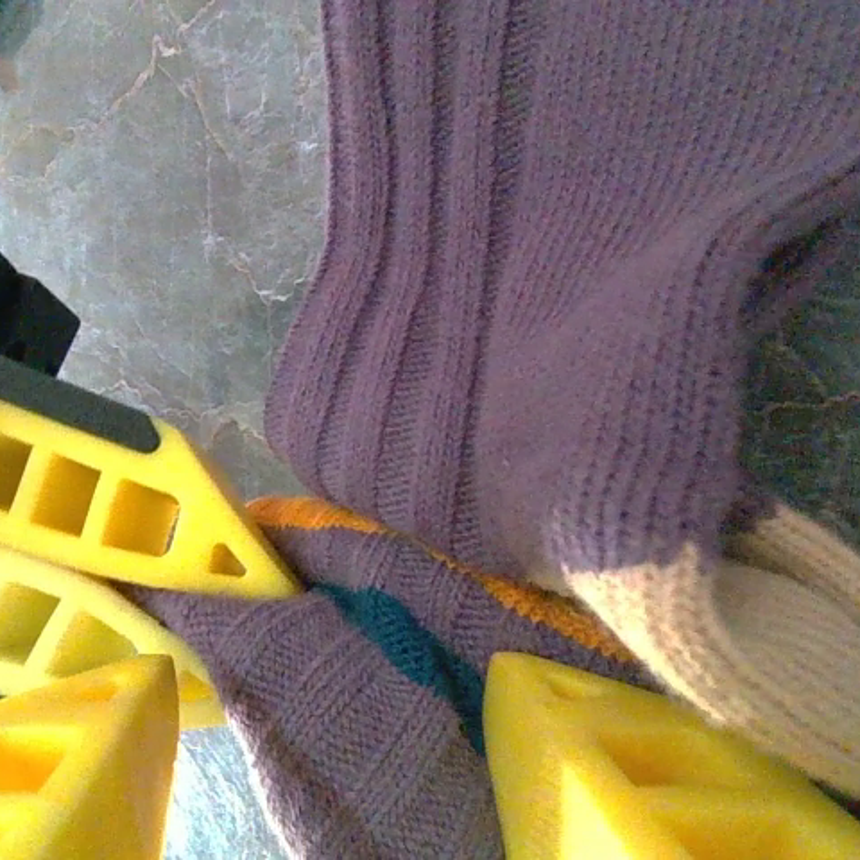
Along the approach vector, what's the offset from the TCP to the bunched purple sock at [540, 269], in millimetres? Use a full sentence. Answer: The remaining forward travel before the fingers are even with the bunched purple sock at [540, 269] is 24 millimetres.
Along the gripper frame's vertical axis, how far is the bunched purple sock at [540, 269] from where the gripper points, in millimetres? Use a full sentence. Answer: To line the gripper up with the bunched purple sock at [540, 269] in its own frame, it must move 50 millimetres up.
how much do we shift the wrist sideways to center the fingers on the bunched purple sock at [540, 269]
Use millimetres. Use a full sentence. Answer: With respect to the gripper tips, the lateral displacement of the bunched purple sock at [540, 269] is 27 millimetres right.
